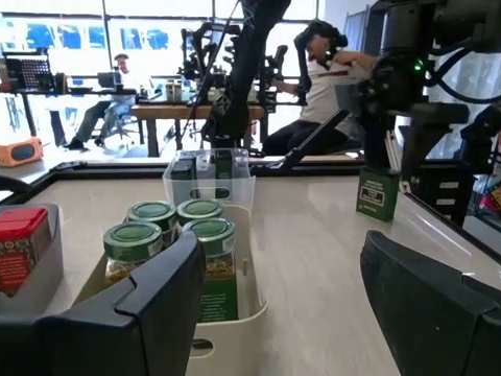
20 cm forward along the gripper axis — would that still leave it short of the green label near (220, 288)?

no

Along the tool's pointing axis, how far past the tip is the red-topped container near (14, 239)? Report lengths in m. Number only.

0.188

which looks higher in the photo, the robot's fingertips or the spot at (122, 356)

the robot's fingertips

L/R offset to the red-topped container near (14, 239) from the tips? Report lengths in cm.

left: 23.6

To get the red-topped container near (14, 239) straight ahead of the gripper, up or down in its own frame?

down

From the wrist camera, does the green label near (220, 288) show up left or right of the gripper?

left

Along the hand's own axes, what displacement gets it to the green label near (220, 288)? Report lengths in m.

left: 0.036, down: 0.117 and forward: 0.144

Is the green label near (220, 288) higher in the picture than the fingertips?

no

